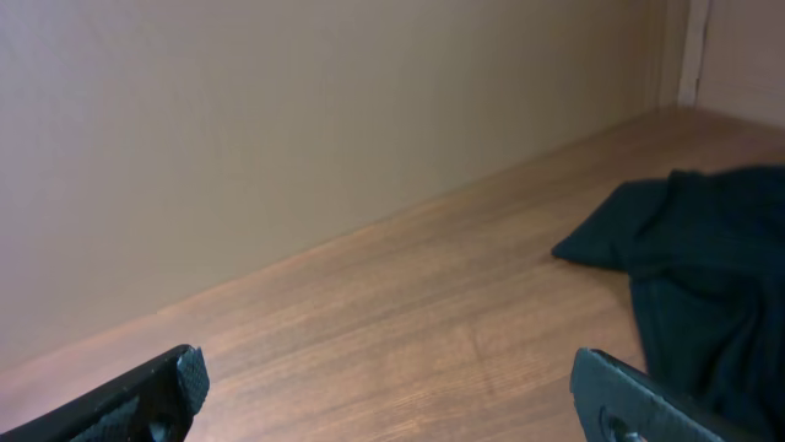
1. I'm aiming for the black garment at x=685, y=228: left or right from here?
right
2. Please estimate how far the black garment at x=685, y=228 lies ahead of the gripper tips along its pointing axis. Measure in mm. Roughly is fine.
295
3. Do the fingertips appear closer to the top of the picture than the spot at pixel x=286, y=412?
yes
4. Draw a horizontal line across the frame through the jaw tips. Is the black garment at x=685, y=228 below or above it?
above
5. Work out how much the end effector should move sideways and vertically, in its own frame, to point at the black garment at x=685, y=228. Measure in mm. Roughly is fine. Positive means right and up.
302, -106
